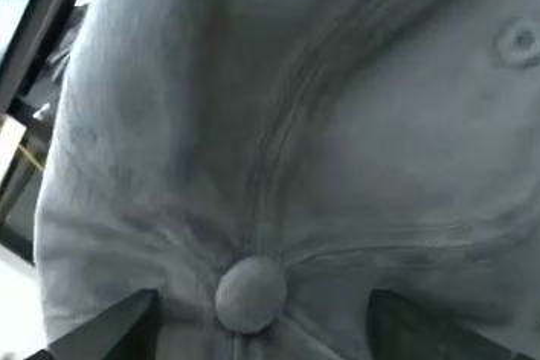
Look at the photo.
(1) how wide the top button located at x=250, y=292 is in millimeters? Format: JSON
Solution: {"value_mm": 15}
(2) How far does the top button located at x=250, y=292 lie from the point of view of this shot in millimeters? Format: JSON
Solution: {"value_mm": 102}
